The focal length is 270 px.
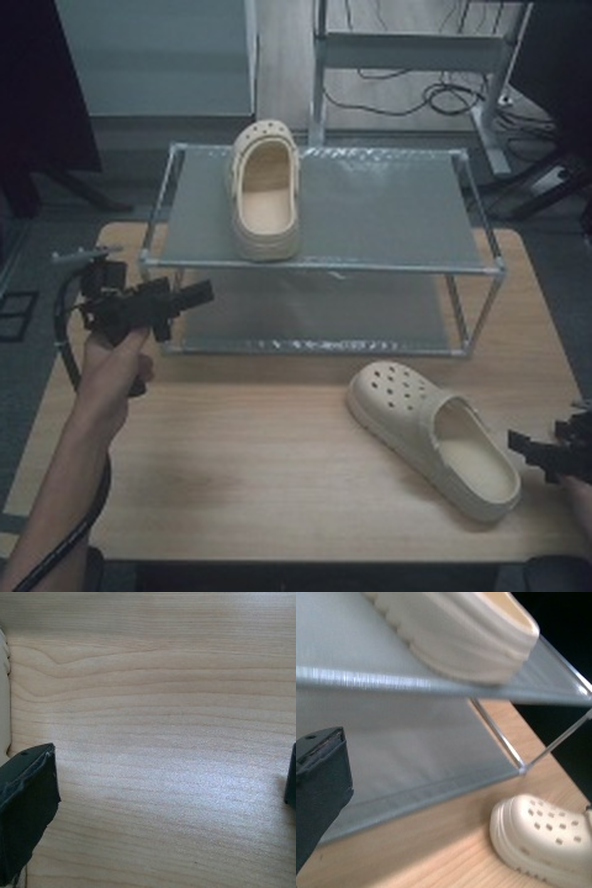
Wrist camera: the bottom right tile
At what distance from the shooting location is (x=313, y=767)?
70 mm

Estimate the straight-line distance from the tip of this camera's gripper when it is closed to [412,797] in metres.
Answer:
0.25

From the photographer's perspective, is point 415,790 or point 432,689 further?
point 415,790

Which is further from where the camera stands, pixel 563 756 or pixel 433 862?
pixel 563 756

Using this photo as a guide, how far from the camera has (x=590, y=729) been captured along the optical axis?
1.11m

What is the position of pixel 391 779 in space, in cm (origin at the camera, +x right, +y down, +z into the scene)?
(-6.6, 4.9, 34.5)

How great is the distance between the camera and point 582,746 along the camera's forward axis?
113.9 cm

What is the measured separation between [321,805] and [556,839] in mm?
332

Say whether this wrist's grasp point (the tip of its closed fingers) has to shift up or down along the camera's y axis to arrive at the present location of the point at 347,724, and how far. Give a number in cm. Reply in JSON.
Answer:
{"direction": "up", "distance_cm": 2.7}

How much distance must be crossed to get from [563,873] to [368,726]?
33.1 cm

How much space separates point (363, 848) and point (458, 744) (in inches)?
9.40

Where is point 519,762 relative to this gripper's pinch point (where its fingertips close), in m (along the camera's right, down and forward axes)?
(0.132, 0.039, 0.409)

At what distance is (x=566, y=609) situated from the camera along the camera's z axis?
3.777 ft

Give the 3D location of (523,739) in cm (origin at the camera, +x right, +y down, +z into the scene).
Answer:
(18.2, -0.1, 60.0)

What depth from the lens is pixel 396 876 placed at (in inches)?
10.78

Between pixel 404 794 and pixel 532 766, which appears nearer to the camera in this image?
pixel 404 794

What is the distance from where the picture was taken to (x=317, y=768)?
0.234ft

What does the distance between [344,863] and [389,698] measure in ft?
0.86

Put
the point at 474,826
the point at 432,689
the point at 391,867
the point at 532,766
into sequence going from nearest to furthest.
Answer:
1. the point at 432,689
2. the point at 391,867
3. the point at 474,826
4. the point at 532,766

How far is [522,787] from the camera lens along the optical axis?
1.605 ft

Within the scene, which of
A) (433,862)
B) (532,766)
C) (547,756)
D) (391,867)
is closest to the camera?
(391,867)

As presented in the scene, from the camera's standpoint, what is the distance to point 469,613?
174mm

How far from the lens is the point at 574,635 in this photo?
3.745 feet

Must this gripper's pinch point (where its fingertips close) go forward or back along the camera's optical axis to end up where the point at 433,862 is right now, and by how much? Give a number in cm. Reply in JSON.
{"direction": "forward", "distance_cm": 19.2}

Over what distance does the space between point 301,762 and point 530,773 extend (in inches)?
20.36

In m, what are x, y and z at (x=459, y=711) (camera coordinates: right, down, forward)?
(0.032, -0.058, 0.537)
